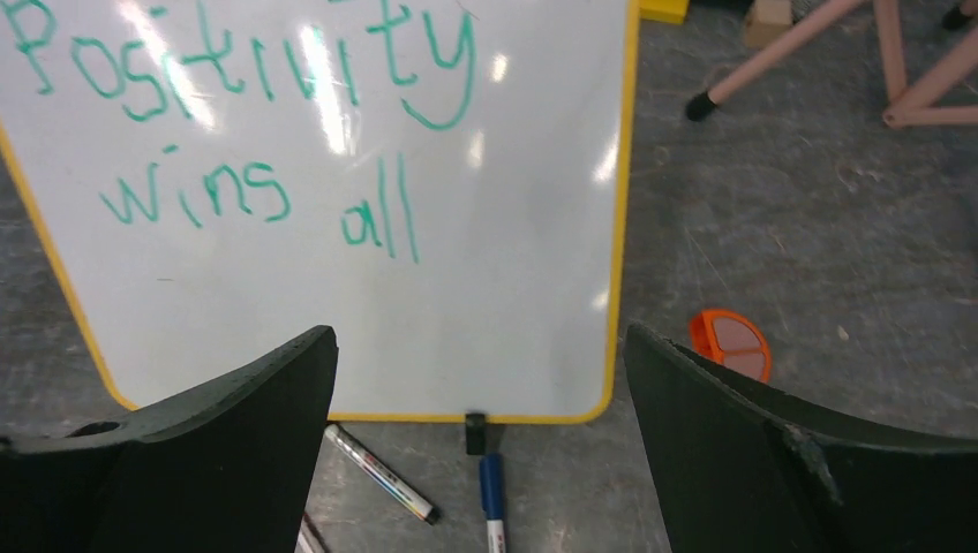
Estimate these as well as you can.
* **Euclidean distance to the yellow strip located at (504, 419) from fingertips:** 0.198 metres
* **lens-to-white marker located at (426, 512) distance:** 0.332 metres
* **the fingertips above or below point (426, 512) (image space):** above
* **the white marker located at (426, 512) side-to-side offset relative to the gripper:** 0.039 metres left
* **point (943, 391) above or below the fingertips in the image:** below
